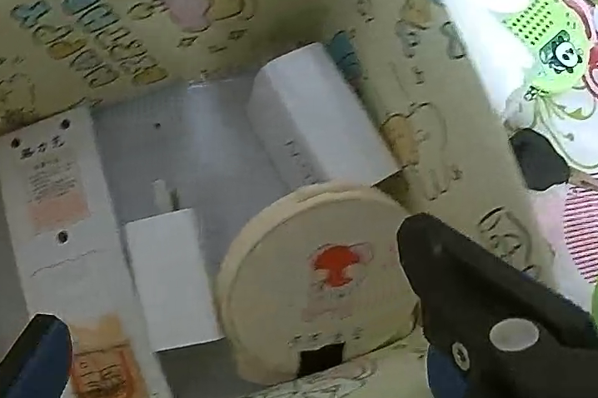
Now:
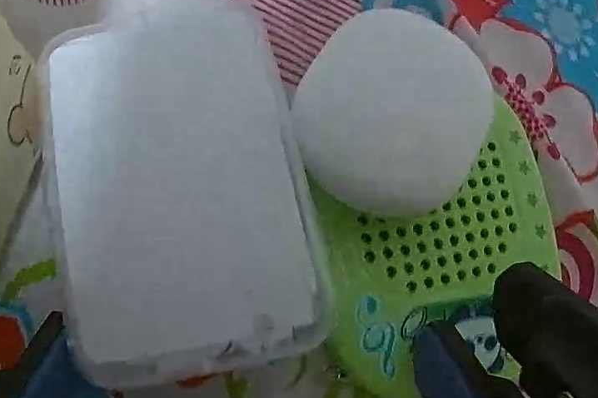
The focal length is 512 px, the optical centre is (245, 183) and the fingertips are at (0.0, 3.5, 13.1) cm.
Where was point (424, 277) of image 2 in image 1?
[533, 38]
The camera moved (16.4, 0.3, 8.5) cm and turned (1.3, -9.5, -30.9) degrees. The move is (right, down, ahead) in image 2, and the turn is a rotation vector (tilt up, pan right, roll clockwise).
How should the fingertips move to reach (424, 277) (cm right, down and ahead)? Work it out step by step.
Same point in image 1: (533, 38)
Lens distortion: too large to triangulate
Estimated depth ≈ 12.4 cm
Right of the camera ≈ 4.6 cm
Down from the camera ≈ 2.4 cm
Offset = (right, down, depth) − fingertips = (4.6, 2.4, 12.4) − (0.0, 3.5, 13.1) = (4.6, -1.1, -0.7) cm
Would the fingertips close on that exact spot? maybe
